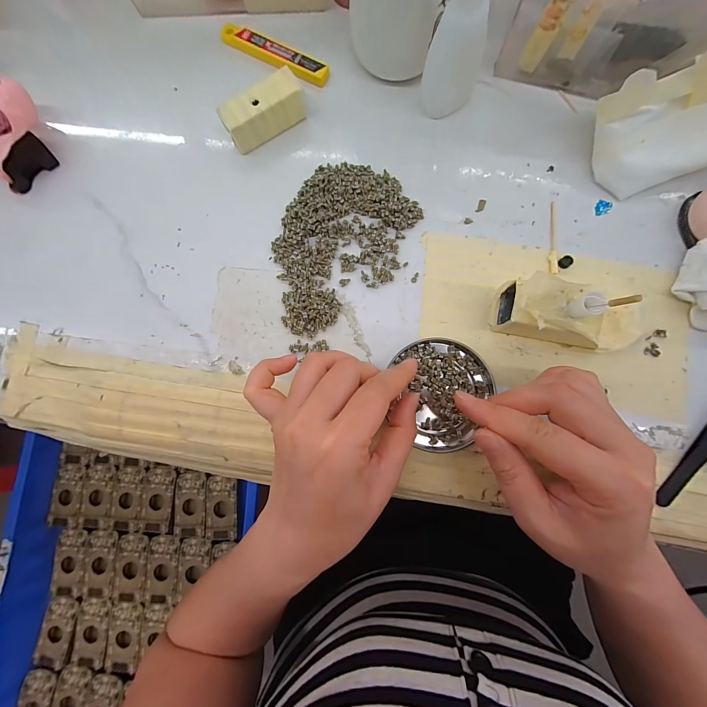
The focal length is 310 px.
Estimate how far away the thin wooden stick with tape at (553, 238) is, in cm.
23.7
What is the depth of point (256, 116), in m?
0.237
